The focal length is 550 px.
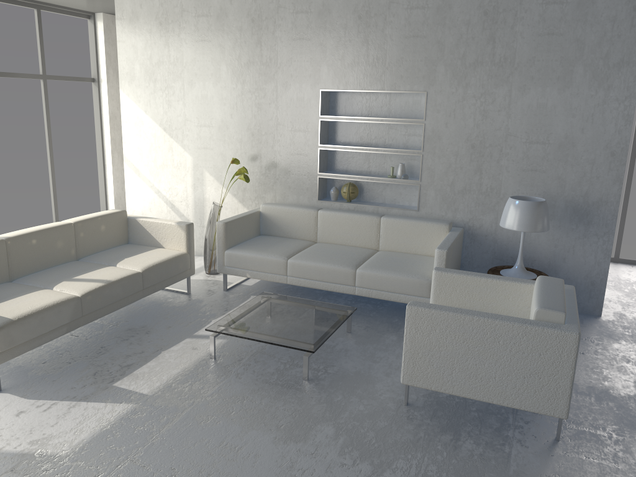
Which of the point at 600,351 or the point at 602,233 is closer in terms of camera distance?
the point at 600,351

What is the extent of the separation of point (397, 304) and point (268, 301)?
114 centimetres

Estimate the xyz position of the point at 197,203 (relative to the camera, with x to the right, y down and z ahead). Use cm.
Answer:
(-122, -35, 554)

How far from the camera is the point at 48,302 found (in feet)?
10.6

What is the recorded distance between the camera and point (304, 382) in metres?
3.17

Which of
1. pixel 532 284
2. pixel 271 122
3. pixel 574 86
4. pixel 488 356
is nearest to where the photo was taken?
pixel 488 356

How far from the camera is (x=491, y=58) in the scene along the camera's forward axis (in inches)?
166

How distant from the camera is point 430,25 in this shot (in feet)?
14.2

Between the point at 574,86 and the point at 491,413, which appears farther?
the point at 574,86

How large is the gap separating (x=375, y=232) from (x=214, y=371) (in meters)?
1.94

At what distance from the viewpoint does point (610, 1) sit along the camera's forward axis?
3.85m

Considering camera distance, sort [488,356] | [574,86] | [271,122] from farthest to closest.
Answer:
1. [271,122]
2. [574,86]
3. [488,356]

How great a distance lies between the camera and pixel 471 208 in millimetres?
4517

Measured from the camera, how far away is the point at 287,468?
242 centimetres

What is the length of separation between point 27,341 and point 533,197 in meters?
3.50

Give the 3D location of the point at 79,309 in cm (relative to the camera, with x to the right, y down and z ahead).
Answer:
(-148, 44, 340)

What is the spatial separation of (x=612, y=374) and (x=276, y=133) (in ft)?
10.8

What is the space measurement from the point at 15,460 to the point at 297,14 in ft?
12.7

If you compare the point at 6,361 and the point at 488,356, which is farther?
the point at 6,361

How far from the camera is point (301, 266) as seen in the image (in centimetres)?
427

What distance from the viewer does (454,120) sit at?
4421 millimetres

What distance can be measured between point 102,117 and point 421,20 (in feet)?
13.7

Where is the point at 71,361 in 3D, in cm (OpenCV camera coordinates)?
(-149, 75, 333)
